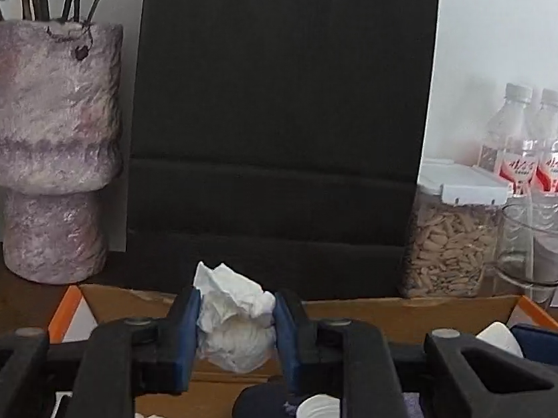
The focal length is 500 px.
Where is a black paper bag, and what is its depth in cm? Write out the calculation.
Pixel: (283, 102)
Endpoints: (133, 105), (423, 135)
Apparent size = sqrt((423 - 133)^2 + (135 - 105)^2) = 292 px
Real size ≈ 25.1 cm
Distance from the camera = focal length * real size / apparent size = 500 * 25.1 / 292 = 43.0 cm
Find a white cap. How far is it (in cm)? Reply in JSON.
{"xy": [318, 413], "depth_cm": 22.9}
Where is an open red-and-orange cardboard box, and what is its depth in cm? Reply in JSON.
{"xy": [377, 308], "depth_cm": 32.6}
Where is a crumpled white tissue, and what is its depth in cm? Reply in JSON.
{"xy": [233, 317], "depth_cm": 13.3}
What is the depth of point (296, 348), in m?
0.10
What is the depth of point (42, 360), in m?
0.09
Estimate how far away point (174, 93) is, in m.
0.41
